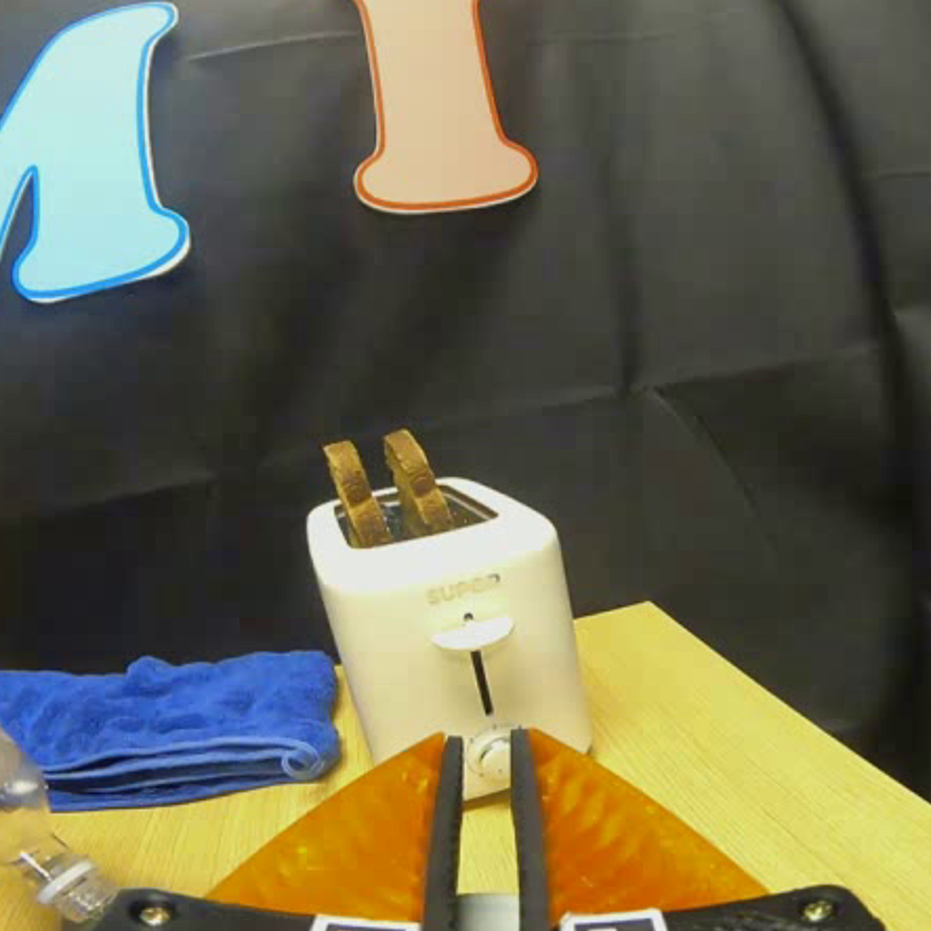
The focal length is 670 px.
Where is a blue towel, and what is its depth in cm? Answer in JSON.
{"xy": [162, 734], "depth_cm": 36.6}
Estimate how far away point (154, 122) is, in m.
0.437
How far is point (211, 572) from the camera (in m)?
0.493
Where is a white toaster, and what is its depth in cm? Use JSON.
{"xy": [450, 618], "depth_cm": 29.9}
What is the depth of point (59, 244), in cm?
42.3
